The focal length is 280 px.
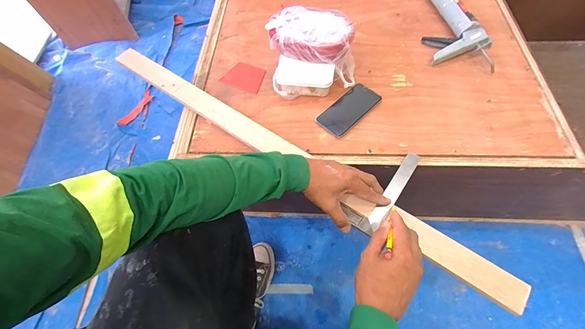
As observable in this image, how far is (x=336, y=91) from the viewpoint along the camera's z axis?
2.184 ft

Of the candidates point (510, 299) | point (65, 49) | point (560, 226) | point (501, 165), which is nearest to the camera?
point (510, 299)

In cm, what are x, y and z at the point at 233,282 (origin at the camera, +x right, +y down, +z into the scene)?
(-11.5, 23.1, 54.2)

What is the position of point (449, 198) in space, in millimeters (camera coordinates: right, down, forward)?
(396, 85, 695)

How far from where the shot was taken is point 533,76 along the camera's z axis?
2.134 ft

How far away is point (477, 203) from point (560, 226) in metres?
0.33

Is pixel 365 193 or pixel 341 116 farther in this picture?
pixel 341 116

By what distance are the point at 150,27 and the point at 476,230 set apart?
1.58m

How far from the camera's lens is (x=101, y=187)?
11.98 inches

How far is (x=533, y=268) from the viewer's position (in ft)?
2.50

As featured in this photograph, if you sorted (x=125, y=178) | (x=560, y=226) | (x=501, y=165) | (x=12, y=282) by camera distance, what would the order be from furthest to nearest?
(x=560, y=226) → (x=501, y=165) → (x=125, y=178) → (x=12, y=282)

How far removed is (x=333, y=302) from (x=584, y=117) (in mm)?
1062

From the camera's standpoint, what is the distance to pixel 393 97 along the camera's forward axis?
65.2cm

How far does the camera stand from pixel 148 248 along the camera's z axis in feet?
1.35

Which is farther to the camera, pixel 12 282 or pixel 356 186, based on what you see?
pixel 356 186

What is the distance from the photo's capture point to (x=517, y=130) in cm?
58.9

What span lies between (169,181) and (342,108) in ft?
1.37

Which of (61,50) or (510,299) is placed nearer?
(510,299)

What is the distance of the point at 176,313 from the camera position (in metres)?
0.39

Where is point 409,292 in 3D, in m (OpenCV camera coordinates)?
(0.158, 0.173, 0.374)

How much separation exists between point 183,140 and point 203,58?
0.25 meters

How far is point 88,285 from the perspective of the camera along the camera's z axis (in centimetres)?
79.7

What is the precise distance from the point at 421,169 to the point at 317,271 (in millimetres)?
425
